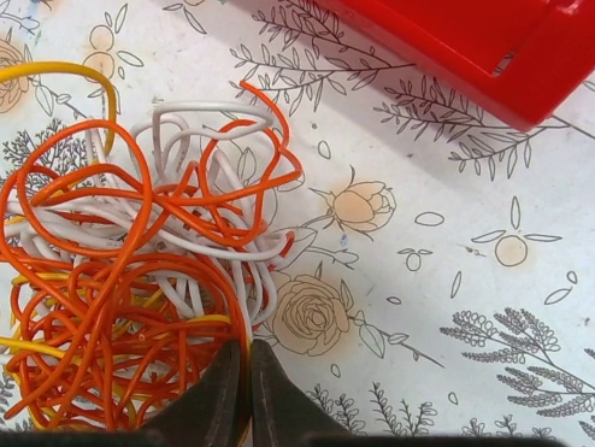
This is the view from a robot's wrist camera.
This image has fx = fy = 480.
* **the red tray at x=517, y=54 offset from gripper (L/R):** right 6.0 cm
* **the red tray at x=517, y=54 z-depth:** 10.4 cm
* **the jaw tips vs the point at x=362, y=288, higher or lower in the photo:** lower
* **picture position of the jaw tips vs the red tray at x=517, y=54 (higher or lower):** lower
